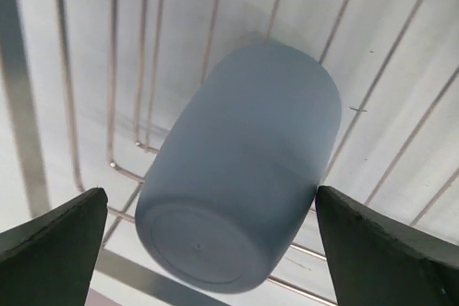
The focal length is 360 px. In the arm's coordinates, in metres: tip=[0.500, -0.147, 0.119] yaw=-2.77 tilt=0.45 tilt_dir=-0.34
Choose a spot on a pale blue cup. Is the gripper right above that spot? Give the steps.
Pale blue cup: at (239, 163)
Going straight down, the gripper lands at: (209, 192)
Gap right in the image ≈ 0.017 m
Gap up in the image ≈ 0.030 m
Image right, in the arm's axes = (cos(yaw), sin(yaw)) = (cos(-2.77), sin(-2.77)) = (-0.932, -0.363)
Image up, in the arm's axes = (-sin(yaw), cos(yaw)) = (0.363, -0.932)
Move = gap right × image right + gap up × image up = 0.017 × (-0.932, -0.363) + 0.030 × (0.363, -0.932) = (-0.005, -0.034) m
New position = tip + move = (0.500, -0.147) + (-0.005, -0.034) = (0.495, -0.181) m
Length of the move = √((-0.005)² + (-0.034)²) = 0.034 m
Lined up (within 0.02 m)? 0.034 ≥ 0.02, so no
